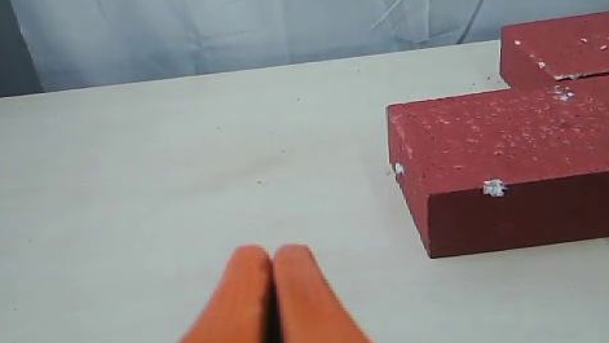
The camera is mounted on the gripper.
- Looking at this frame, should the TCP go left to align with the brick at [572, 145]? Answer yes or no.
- No.
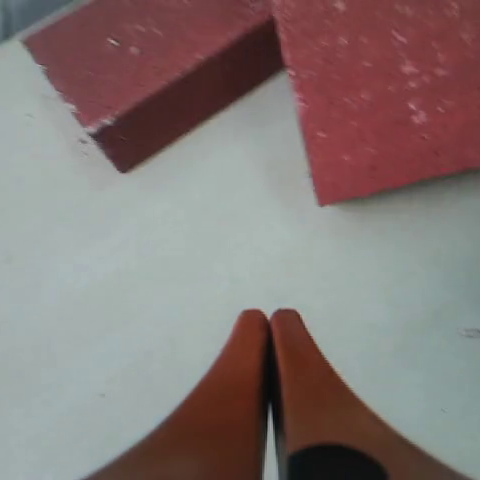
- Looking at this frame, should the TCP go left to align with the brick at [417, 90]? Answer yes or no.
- No.
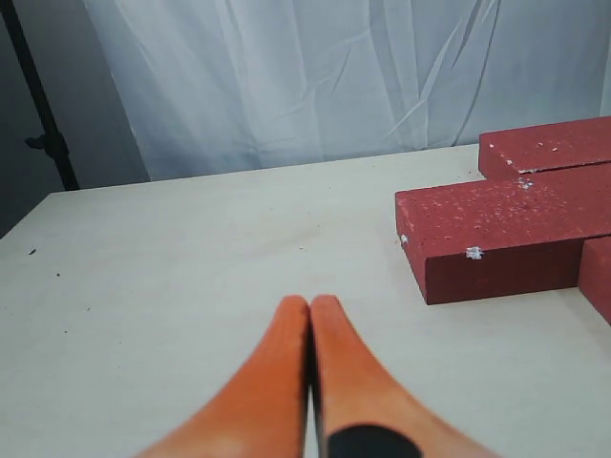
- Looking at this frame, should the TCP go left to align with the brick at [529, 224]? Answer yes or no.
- No.
